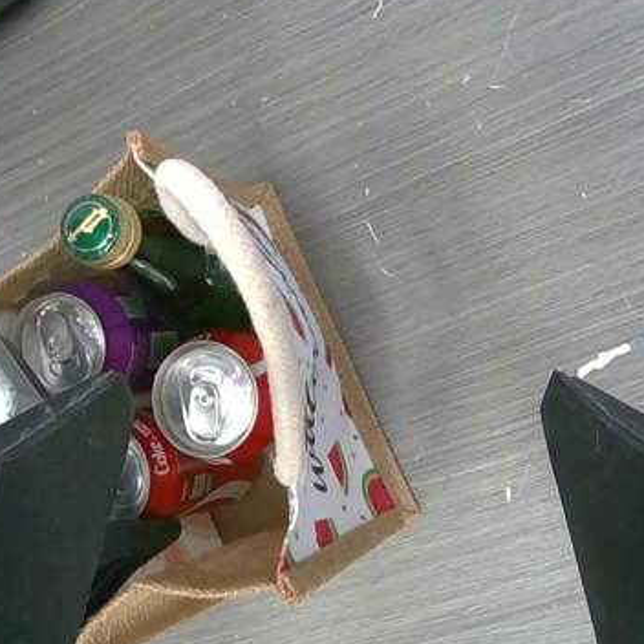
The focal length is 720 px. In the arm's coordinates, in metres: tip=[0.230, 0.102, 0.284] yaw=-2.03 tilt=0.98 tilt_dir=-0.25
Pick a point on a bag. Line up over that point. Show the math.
Bag: at (332, 494)
Where the gripper would land: (486, 371)
Gap right in the picture ≈ -0.062 m
Gap up in the picture ≈ -0.057 m
Picture right, in the arm's axes = (cos(yaw), sin(yaw)) = (cos(-2.03), sin(-2.03)) = (-0.443, -0.896)
Picture up, in the arm's axes = (-sin(yaw), cos(yaw)) = (0.896, -0.443)
Move = gap right · picture right + gap up · picture up = -0.062 · (-0.443, -0.896) + (-0.057) · (0.896, -0.443) = (-0.024, 0.081) m
New position = tip + move = (0.230, 0.102) + (-0.024, 0.081) = (0.206, 0.183) m
Length of the move = √((-0.024)² + 0.081²) = 0.084 m
Lined up already (within 0.02 m)? 0.084 ≥ 0.02, so no
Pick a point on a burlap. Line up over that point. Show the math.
Burlap: at (154, 604)
Where the gripper would land: (486, 371)
Gap right in the picture ≈ -0.128 m
Gap up in the picture ≈ -0.099 m
Picture right, in the arm's axes = (cos(yaw), sin(yaw)) = (cos(-2.03), sin(-2.03)) = (-0.443, -0.896)
Picture up, in the arm's axes = (-sin(yaw), cos(yaw)) = (0.896, -0.443)
Move = gap right · picture right + gap up · picture up = -0.128 · (-0.443, -0.896) + (-0.099) · (0.896, -0.443) = (-0.032, 0.159) m
New position = tip + move = (0.230, 0.102) + (-0.032, 0.159) = (0.198, 0.261) m
Length of the move = √((-0.032)² + 0.159²) = 0.162 m
Lined up already (within 0.02 m)? 0.162 ≥ 0.02, so no
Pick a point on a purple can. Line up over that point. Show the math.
Purple can: at (92, 326)
Where the gripper would land: (486, 371)
Gap right in the picture ≈ -0.174 m
Gap up in the picture ≈ 0.023 m
Picture right, in the arm's axes = (cos(yaw), sin(yaw)) = (cos(-2.03), sin(-2.03)) = (-0.443, -0.896)
Picture up, in the arm's axes = (-sin(yaw), cos(yaw)) = (0.896, -0.443)
Move = gap right · picture right + gap up · picture up = -0.174 · (-0.443, -0.896) + 0.023 · (0.896, -0.443) = (0.098, 0.146) m
New position = tip + move = (0.230, 0.102) + (0.098, 0.146) = (0.328, 0.248) m
Length of the move = √(0.098² + 0.146²) = 0.176 m
Lined up already (within 0.02 m)? 0.176 ≥ 0.02, so no
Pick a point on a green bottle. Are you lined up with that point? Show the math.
Green bottle: at (112, 235)
Where the gripper would land: (486, 371)
Gap right in the picture ≈ -0.112 m
Gap up in the picture ≈ 0.053 m
Picture right, in the arm's axes = (cos(yaw), sin(yaw)) = (cos(-2.03), sin(-2.03)) = (-0.443, -0.896)
Picture up, in the arm's axes = (-sin(yaw), cos(yaw)) = (0.896, -0.443)
Move = gap right · picture right + gap up · picture up = -0.112 · (-0.443, -0.896) + 0.053 · (0.896, -0.443) = (0.097, 0.077) m
New position = tip + move = (0.230, 0.102) + (0.097, 0.077) = (0.327, 0.179) m
Length of the move = √(0.097² + 0.077²) = 0.124 m
Lined up (within 0.02 m)? 0.124 ≥ 0.02, so no
